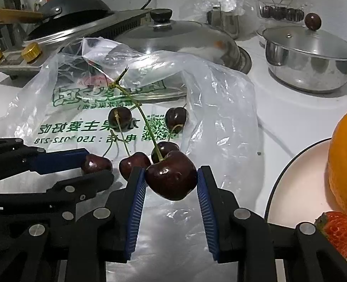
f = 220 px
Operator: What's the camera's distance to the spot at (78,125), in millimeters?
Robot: 271 millimeters
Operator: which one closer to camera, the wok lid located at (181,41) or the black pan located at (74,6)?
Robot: the wok lid
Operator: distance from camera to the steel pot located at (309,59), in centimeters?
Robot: 23.6 centimeters
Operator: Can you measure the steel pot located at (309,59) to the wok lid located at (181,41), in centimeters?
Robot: 20.1 centimeters
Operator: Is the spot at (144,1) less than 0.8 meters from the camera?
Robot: yep
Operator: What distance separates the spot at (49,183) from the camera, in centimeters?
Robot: 19.6 centimeters
